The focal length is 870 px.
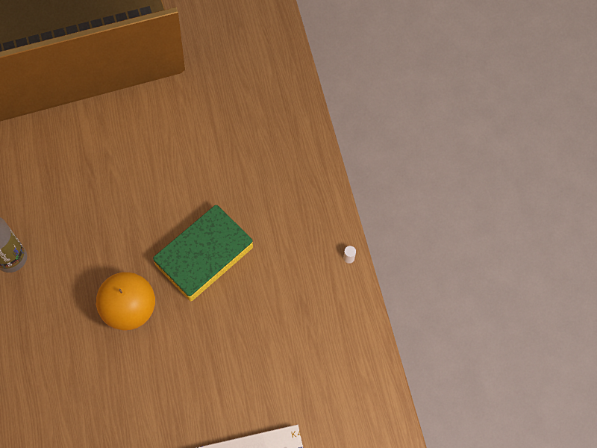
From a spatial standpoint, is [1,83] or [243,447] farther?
[1,83]

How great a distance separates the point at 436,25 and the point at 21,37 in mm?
1187

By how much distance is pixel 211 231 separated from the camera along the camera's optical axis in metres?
1.17

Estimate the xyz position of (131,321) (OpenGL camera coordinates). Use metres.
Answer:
(-0.209, -0.122, -1.094)

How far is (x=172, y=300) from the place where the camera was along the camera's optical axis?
45.58 inches

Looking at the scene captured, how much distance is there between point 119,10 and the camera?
1.33 m

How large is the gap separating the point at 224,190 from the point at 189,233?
0.09 m

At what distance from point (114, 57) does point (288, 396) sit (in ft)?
1.66

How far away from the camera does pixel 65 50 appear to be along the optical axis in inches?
43.82

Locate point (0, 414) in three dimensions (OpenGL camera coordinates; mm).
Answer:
(-373, -238, -1094)

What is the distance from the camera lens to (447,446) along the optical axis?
1.78 m

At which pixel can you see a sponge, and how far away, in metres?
[203,252], 1.158 metres

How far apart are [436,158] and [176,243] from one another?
101.8 cm

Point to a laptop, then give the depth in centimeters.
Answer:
(83,51), 113.3 centimeters

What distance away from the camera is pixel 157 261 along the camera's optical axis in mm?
1152

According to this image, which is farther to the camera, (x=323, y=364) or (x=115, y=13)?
(x=115, y=13)

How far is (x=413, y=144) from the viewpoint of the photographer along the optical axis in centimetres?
205.4

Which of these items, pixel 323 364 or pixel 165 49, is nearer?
pixel 323 364

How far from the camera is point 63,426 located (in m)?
1.09
